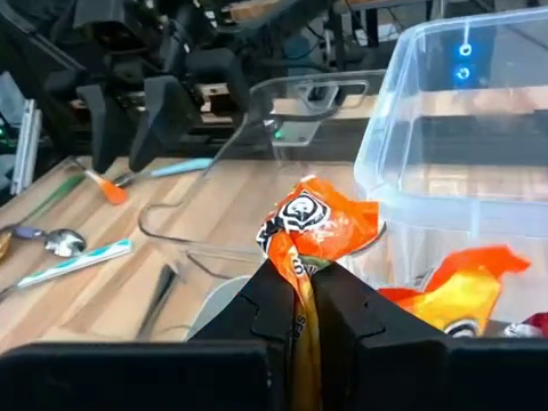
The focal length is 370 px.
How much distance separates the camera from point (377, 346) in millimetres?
54

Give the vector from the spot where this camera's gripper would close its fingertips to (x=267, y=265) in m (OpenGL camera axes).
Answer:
(-0.010, 0.003, 0.021)

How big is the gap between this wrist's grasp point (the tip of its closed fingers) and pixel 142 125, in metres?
0.237

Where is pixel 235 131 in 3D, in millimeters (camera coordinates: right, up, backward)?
(-52, 99, -499)

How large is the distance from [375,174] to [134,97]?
0.825 ft

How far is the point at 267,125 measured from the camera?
0.484 meters

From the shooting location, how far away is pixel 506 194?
34.9 centimetres

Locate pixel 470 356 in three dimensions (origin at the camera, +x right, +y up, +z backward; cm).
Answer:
(1.8, -1.4, -3.4)

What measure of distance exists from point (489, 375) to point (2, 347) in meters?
0.414

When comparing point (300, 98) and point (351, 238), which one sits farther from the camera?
point (300, 98)

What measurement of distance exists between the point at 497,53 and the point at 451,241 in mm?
232

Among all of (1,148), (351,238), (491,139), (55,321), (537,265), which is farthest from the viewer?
(1,148)

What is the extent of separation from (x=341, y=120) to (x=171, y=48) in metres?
0.238

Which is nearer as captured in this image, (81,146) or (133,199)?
(133,199)

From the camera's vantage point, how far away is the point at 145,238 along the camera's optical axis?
1.359ft

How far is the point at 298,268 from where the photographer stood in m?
0.085

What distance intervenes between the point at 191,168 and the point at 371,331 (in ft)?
1.532

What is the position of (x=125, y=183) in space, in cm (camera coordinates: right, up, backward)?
(-21.0, 3.1, -51.7)

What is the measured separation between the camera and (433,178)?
0.387 m

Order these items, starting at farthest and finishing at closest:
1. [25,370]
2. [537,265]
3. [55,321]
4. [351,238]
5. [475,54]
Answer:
[55,321] > [475,54] > [537,265] > [351,238] > [25,370]

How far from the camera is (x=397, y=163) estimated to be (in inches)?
8.97

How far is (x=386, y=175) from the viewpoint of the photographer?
0.189m

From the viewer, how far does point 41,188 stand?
0.563 metres

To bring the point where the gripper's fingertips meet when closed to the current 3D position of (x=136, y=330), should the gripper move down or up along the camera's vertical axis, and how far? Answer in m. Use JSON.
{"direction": "down", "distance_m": 0.090}

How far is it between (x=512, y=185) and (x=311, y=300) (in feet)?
1.158

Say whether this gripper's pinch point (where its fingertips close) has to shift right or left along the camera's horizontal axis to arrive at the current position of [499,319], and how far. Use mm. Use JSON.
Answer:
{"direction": "right", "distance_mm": 147}

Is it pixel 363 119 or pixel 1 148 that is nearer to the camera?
pixel 363 119
